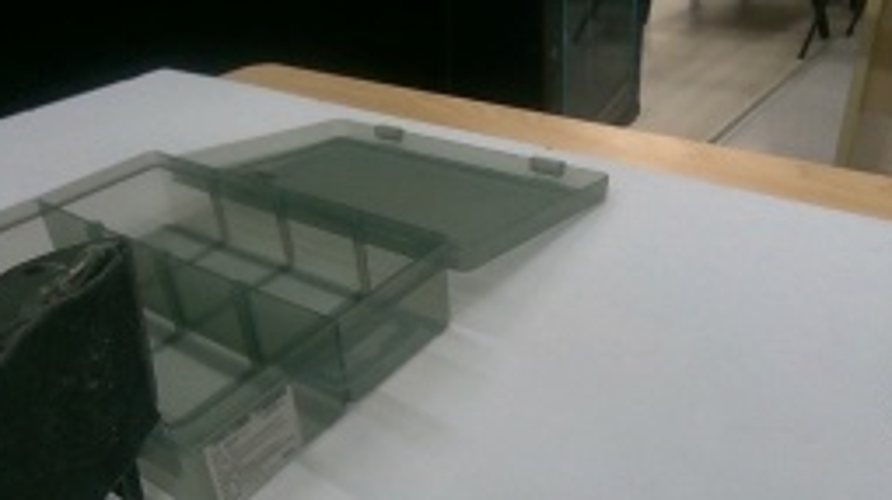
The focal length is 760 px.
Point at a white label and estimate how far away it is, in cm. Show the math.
Position in the image: (253, 452)
Opposite edges: (214, 482), (296, 416)
Size in pixels = sqrt((296 - 214)^2 + (482 - 416)^2) = 105 px
Real size ≈ 3.2 cm
Distance = focal length * real size / size in pixels = 760 * 3.2 / 105 = 23.2 cm
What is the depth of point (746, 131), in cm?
223.4
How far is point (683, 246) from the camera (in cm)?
36.1
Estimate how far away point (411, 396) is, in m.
0.28
